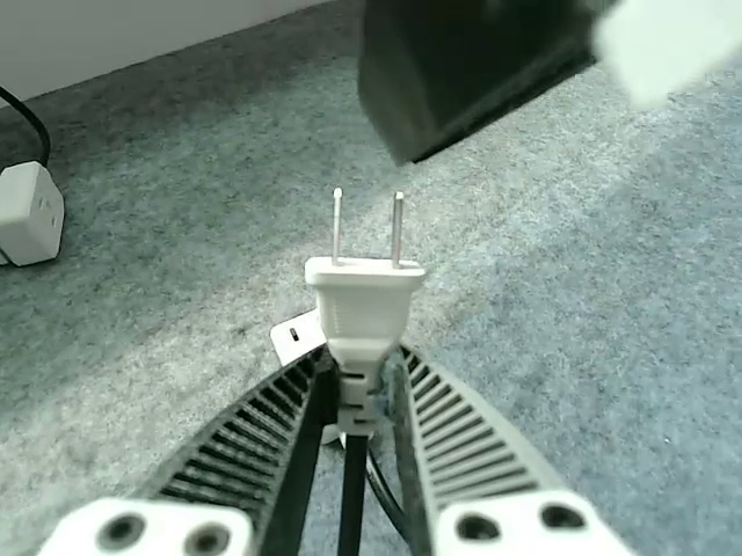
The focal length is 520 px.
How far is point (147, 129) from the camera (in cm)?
34.5
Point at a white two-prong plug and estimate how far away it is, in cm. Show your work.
Position in the image: (364, 294)
Edge pixels: (317, 295), (406, 324)
Size in pixels = sqrt((406 - 317)**2 + (324 - 295)**2) = 94 px
True size ~ 2.2 cm
Distance = focal length * true size / size in pixels = 520 * 2.2 / 94 = 12.2 cm
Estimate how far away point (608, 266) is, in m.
0.27
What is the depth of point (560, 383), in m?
0.22
